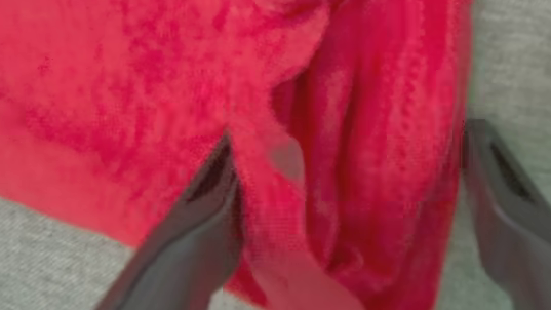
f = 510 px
From the look of it, the point at column 284, row 196 is 9 centimetres from the camera.
The camera is separated from the point at column 116, row 248 by 12 centimetres.
The distance between the lens and the point at column 83, row 262 is 12 centimetres.
In this image, the depth of the point at column 441, row 120 is roughly 9 centimetres.
The camera is separated from the point at column 202, row 84 by 11 centimetres.
The point at column 446, row 112 has a depth from the camera of 9 centimetres.
The point at column 294, row 83 appears at a camera distance of 9 centimetres.
